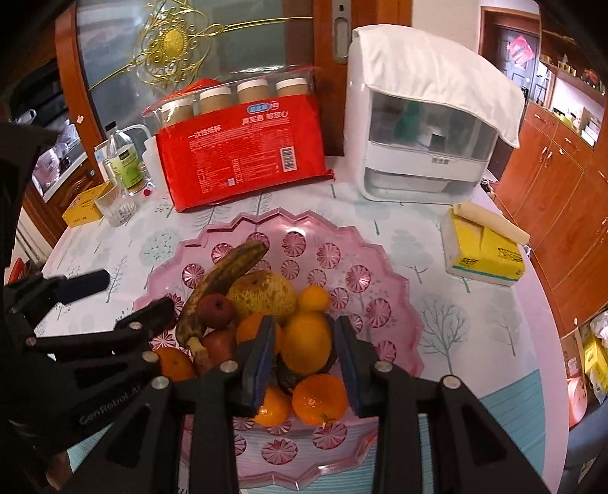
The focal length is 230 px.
The spot at (x=331, y=92) is at a depth of thirty-eight centimetres.
Of the two, the spot at (x=112, y=266) and the spot at (x=469, y=352), the farther is the spot at (x=112, y=266).
The spot at (x=333, y=262) sits twenty-six centimetres from the camera.
Along the depth axis, the spot at (x=417, y=225) lies beyond the spot at (x=288, y=369) by sixteen centimetres.
